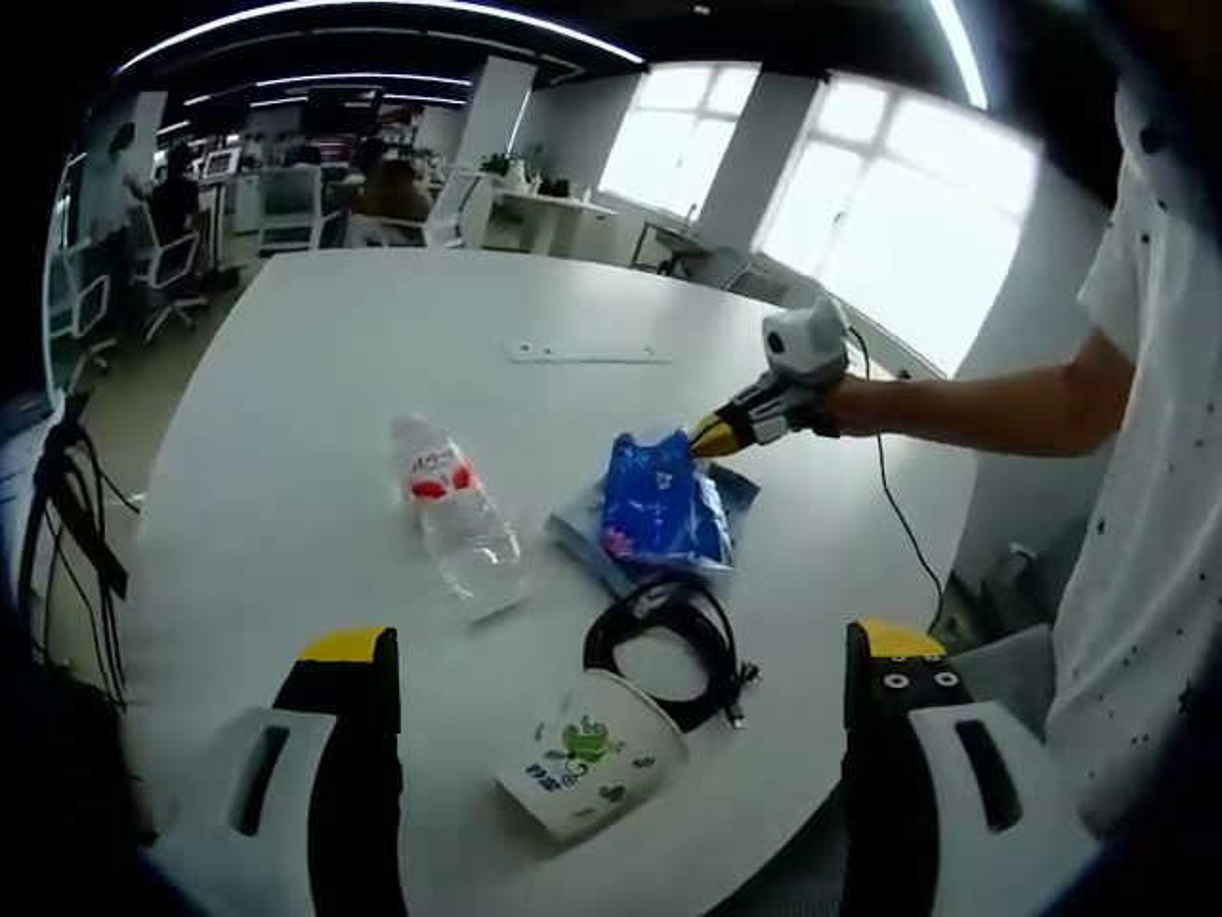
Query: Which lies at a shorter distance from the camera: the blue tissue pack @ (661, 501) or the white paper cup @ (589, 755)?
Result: I'd say the white paper cup.
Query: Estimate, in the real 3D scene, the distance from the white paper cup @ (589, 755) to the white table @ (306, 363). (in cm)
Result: ~48.7 cm
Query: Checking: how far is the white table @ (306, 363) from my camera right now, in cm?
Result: It's 36.2 cm away.
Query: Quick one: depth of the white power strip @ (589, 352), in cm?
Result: 59.8 cm or so.
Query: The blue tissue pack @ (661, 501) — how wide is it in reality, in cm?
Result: Around 10.6 cm, I'd say.
